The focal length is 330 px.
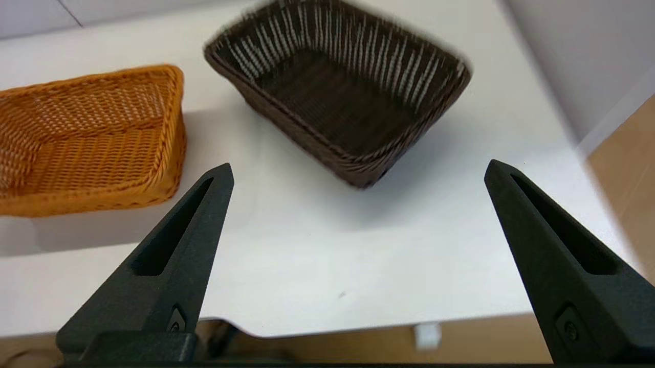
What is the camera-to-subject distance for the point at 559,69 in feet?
1.423

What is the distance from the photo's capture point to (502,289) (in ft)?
1.086

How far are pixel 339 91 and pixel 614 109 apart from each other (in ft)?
1.055

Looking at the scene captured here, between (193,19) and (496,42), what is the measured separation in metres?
0.516

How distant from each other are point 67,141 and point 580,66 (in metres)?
0.709

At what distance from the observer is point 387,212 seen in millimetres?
385

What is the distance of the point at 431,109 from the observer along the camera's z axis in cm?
33.4

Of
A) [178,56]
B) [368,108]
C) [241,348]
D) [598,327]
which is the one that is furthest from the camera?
[178,56]

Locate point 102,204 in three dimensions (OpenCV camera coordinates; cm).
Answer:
(-26.7, 2.2, 38.7)

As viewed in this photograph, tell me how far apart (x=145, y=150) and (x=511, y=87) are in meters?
0.518

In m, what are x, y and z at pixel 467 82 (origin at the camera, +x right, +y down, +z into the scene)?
(0.147, -0.109, 0.347)

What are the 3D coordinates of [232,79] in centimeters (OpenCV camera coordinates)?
(-11.4, -12.6, 39.2)

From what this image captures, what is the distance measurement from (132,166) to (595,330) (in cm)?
51.9

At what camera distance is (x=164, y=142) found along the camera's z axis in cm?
38.0

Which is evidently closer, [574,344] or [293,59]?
[574,344]

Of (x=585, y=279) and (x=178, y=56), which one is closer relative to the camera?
(x=585, y=279)

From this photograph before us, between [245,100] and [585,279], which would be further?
[245,100]

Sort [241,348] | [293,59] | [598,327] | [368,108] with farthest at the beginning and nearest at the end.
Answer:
1. [293,59]
2. [368,108]
3. [241,348]
4. [598,327]

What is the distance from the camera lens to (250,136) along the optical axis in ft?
1.515

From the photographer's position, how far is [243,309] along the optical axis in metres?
0.356

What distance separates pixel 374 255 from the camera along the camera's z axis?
36.4 centimetres

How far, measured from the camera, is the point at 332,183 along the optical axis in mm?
411

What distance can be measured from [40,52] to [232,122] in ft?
1.484
